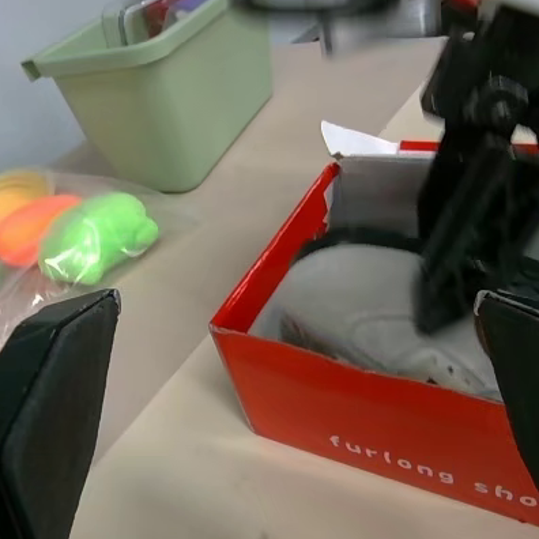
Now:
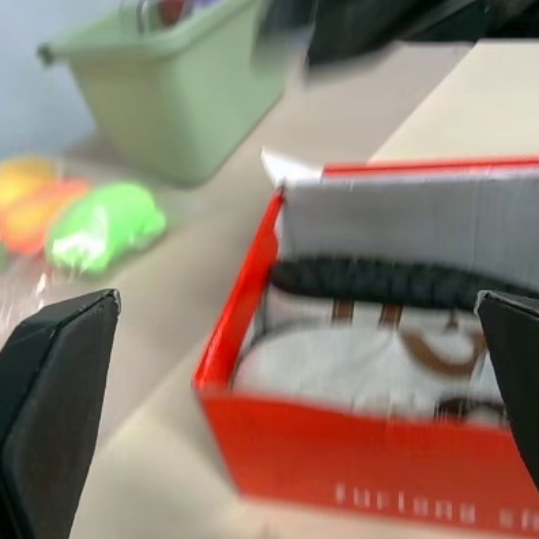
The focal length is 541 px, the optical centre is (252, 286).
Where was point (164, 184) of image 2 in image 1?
[154, 192]
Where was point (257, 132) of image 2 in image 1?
[247, 135]
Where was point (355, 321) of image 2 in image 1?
moved
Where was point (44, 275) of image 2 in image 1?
[39, 288]
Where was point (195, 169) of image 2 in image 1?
[185, 176]
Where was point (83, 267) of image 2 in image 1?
[78, 277]
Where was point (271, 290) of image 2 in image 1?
moved
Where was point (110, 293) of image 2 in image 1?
on the gripper
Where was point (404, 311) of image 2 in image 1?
moved
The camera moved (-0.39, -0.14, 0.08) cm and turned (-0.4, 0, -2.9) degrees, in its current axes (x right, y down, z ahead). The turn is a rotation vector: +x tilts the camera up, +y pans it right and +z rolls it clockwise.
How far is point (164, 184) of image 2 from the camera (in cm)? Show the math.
Same point in image 1: (154, 192)
Lens distortion: small
With the camera's turn undone = (154, 192) rotated by (0.4, 0, 2.9) degrees = (159, 183)
Shift in x = 159 − 164 = -5 px, too small to triangulate
Estimated depth ≈ 53.1 cm
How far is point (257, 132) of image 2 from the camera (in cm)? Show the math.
Same point in image 1: (247, 135)
Lens distortion: small
With the camera's turn undone = (247, 135) rotated by (0.4, 0, 2.9) degrees = (255, 131)
Shift in x = 255 − 257 = -2 px, too small to triangulate
Estimated depth ≈ 58.2 cm
